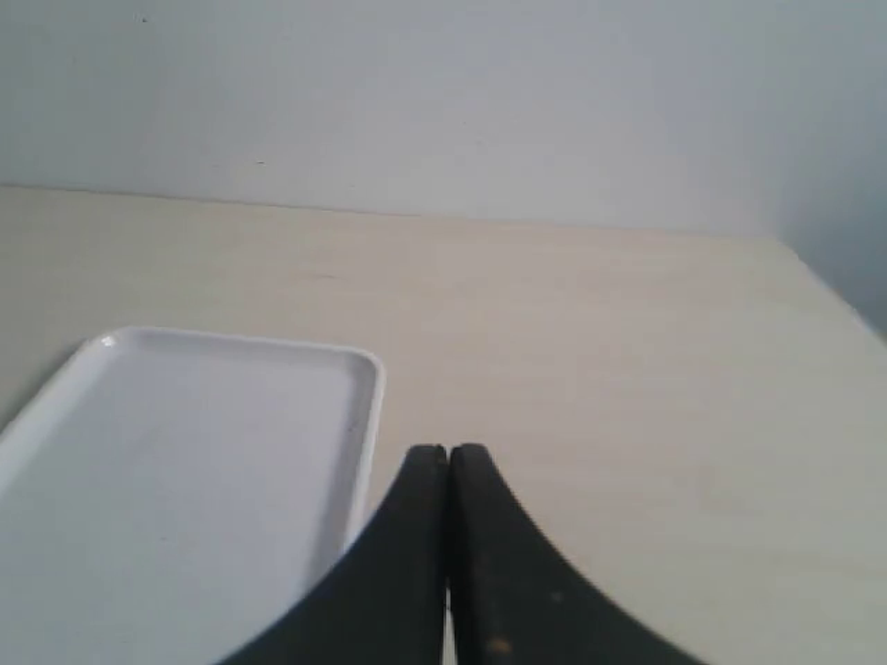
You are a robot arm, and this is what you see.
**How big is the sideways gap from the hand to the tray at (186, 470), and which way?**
13.6 centimeters left, more or less.

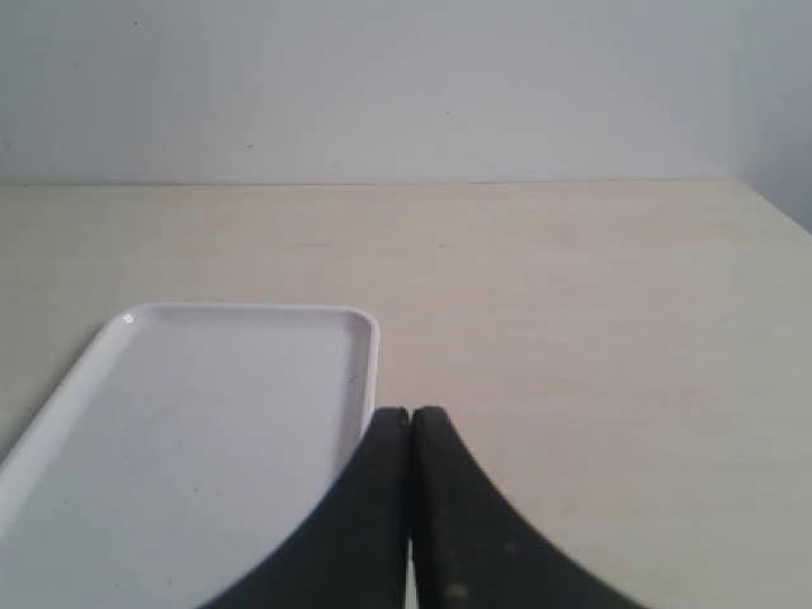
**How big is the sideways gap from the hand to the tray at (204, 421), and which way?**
12.0 centimeters left, more or less.

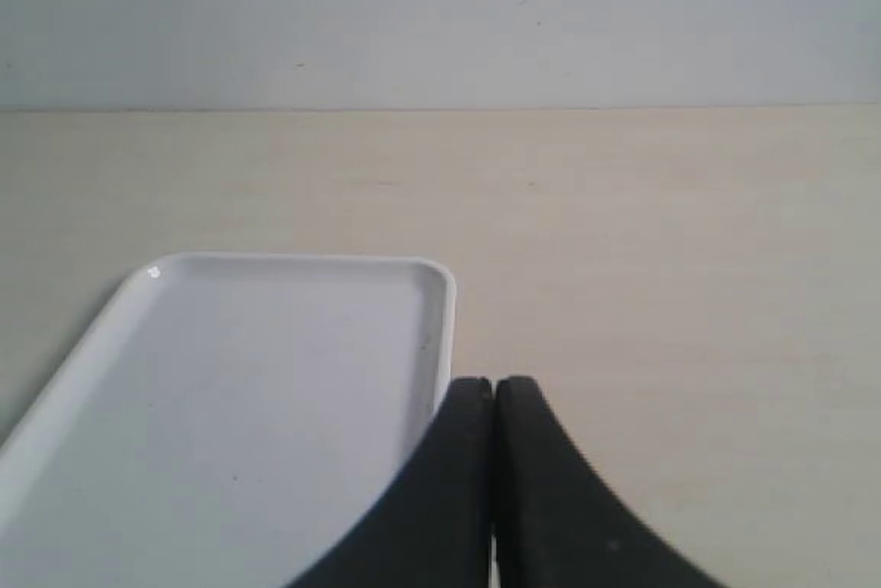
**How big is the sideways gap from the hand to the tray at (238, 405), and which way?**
12.2 centimeters left, more or less.

